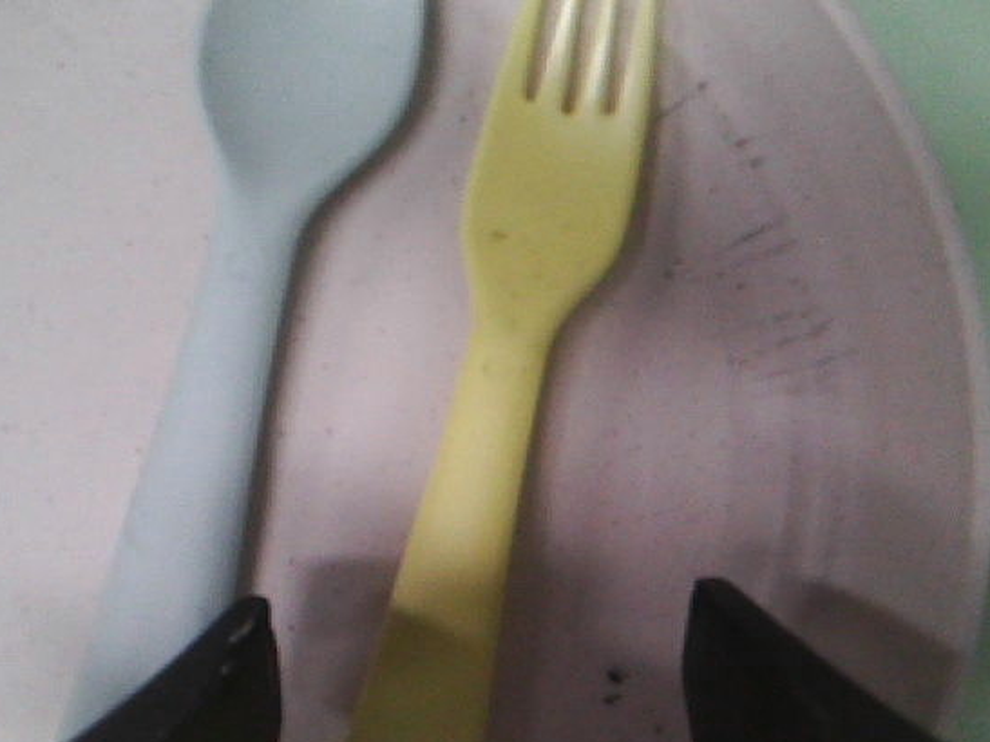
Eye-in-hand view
Would the left-right distance between the fork at (552, 181) and the pale blue spoon at (308, 80) start shrinking if the fork at (552, 181) rolled toward the right of the picture?
=> no
If you stood opposite the camera facing the lens, which side is the plate at (766, 417) on, right or left?
=> left
From this camera angle, which side of the fork at (552, 181) should you avoid searching to find the pale blue spoon at (308, 80): left or right?
=> right
